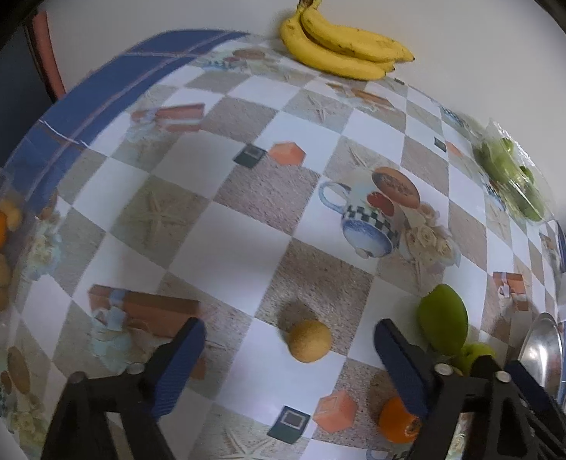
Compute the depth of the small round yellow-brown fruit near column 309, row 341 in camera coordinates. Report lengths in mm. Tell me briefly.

Roughly 117mm.

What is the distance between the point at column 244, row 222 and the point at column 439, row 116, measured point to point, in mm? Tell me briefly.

Close to 361mm.

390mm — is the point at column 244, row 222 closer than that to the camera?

yes

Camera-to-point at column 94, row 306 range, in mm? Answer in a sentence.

Its depth is about 124mm.

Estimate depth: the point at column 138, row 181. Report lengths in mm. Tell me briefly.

Approximately 172mm.

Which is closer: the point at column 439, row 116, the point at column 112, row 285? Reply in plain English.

The point at column 112, row 285, by the look of it.

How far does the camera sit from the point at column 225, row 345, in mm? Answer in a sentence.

The point at column 225, row 345 sits about 129mm away.

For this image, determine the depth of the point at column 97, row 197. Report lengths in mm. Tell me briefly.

Roughly 162mm.

